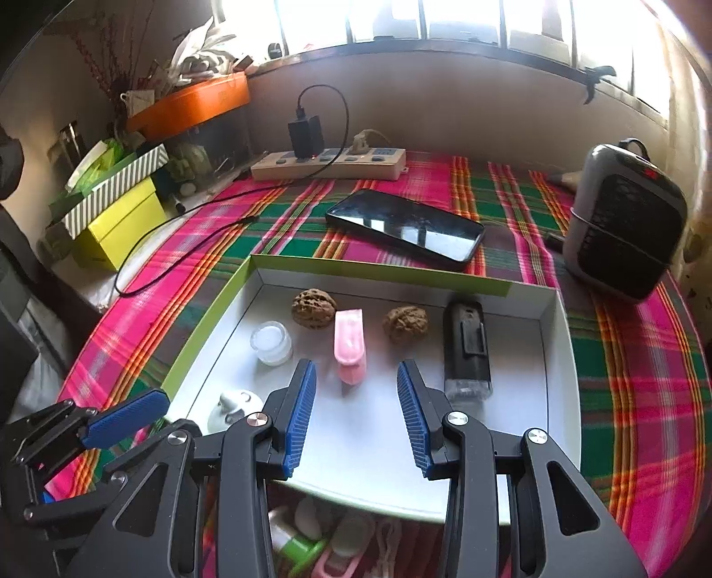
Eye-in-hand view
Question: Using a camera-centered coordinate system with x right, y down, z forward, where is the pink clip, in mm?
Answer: (-2, 30, 155)

